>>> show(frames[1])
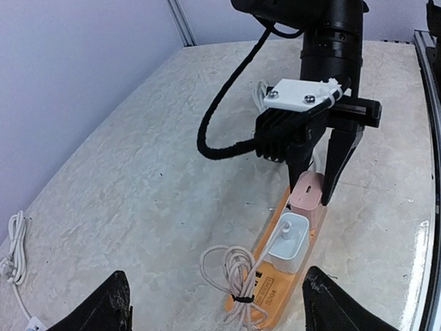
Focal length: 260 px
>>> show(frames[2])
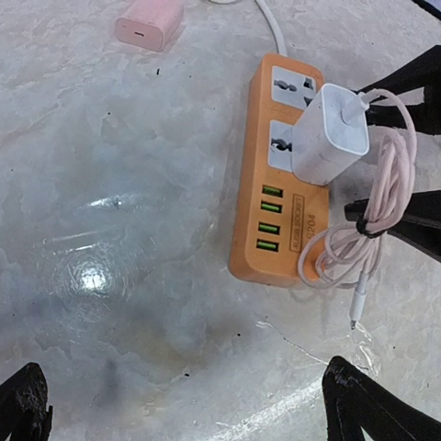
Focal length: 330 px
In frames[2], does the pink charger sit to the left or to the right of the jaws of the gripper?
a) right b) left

b

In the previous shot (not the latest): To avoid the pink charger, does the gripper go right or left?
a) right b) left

b

